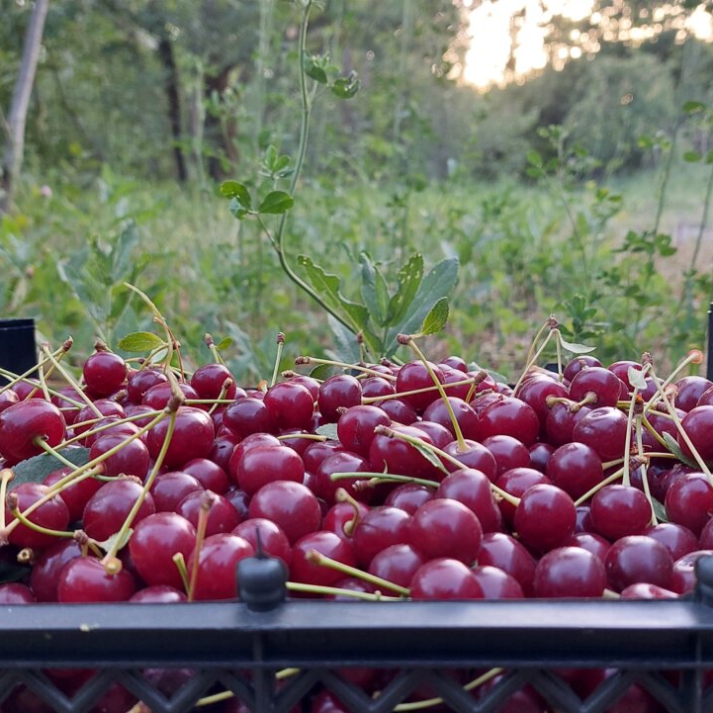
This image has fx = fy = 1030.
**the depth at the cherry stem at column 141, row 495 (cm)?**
27

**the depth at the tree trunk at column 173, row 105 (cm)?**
429

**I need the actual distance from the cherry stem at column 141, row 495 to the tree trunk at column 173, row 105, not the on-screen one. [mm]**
4197

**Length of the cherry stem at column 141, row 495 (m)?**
0.05

